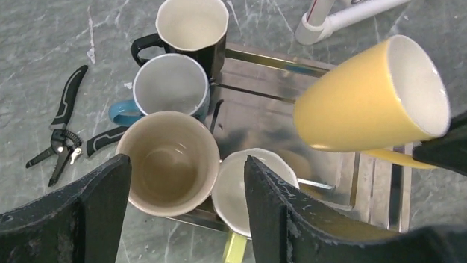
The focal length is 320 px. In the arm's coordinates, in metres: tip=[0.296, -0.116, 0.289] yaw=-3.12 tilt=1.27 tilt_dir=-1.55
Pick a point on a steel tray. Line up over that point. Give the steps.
Steel tray: pixel (265, 78)
Spot straight below the gripper: (192, 202)
Offset right in the picture ~ 0.100 m
Offset up in the picture ~ 0.194 m
Picture right, in the arm's axes = (cos(yaw), sin(yaw)) = (cos(-3.12), sin(-3.12)) = (-1.000, -0.022)
Picture up, in the arm's axes = (-sin(yaw), cos(yaw)) = (0.022, -1.000)
Move = offset right * picture right + offset up * picture up = 0.100 * (-1.000, -0.022) + 0.194 * (0.022, -1.000) = (-0.096, -0.196) m
Target = tip + move = (0.296, -0.116) + (-0.096, -0.196) = (0.200, -0.312) m
Distance to move = sqrt((-0.096)**2 + (-0.196)**2) = 0.218 m
Already lined up (within 0.02 m)? 0.218 >= 0.02, so no
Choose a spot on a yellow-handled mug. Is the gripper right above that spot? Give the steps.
Yellow-handled mug: pixel (373, 107)
Spot straight below the gripper: (192, 202)
Offset right in the picture ~ 0.127 m
Offset up in the picture ~ 0.054 m
Picture right, in the arm's axes = (cos(yaw), sin(yaw)) = (cos(-3.12), sin(-3.12)) = (-1.000, -0.022)
Picture up, in the arm's axes = (-sin(yaw), cos(yaw)) = (0.022, -1.000)
Move = offset right * picture right + offset up * picture up = 0.127 * (-1.000, -0.022) + 0.054 * (0.022, -1.000) = (-0.126, -0.057) m
Target = tip + move = (0.296, -0.116) + (-0.126, -0.057) = (0.170, -0.173) m
Distance to move = sqrt((-0.126)**2 + (-0.057)**2) = 0.138 m
Lined up (within 0.02 m)? 0.138 >= 0.02, so no
